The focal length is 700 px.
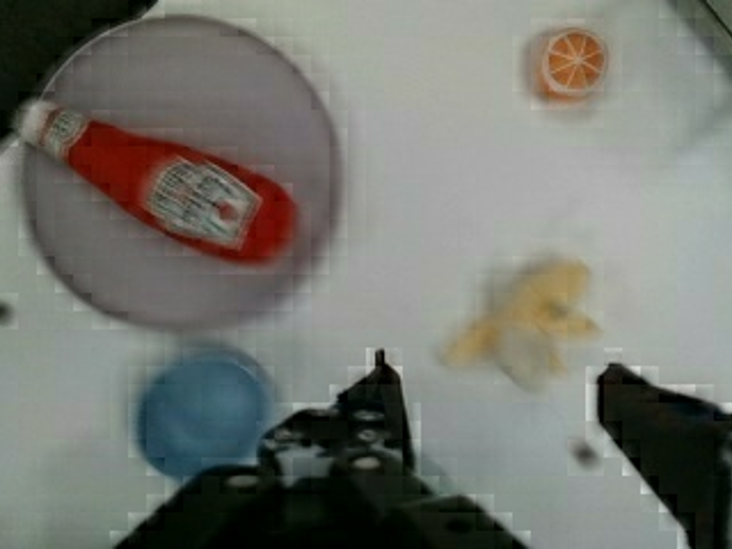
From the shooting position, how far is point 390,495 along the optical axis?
0.10m

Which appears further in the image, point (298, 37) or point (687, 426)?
point (298, 37)

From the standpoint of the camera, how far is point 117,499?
22.81 inches

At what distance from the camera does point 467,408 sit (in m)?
0.59

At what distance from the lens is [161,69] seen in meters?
0.57

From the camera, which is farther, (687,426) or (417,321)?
(417,321)

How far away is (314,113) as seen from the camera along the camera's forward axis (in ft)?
1.91

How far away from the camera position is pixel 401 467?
11.0 centimetres

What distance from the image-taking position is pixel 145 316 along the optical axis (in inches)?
22.66

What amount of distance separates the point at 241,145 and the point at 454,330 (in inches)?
9.11

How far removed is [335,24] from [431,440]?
353 millimetres

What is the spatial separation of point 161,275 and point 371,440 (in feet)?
1.59

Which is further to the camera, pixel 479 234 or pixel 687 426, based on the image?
pixel 479 234

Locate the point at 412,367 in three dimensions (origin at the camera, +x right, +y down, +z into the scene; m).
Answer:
(0.039, 0.077, 0.585)

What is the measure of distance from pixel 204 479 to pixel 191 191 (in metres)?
0.45

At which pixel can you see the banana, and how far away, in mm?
(529, 319), 587 mm

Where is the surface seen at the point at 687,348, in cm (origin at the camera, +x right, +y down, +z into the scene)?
(26.8, 6.2, 59.2)

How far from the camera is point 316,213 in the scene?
58.0cm
